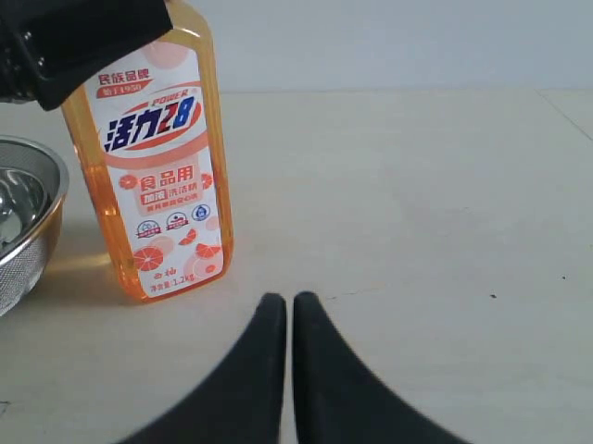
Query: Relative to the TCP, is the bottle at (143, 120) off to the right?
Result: No
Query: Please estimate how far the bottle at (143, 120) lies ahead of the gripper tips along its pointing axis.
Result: About 0.164 m
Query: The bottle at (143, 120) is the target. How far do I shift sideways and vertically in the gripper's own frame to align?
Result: Left: 0.085 m, up: 0.025 m
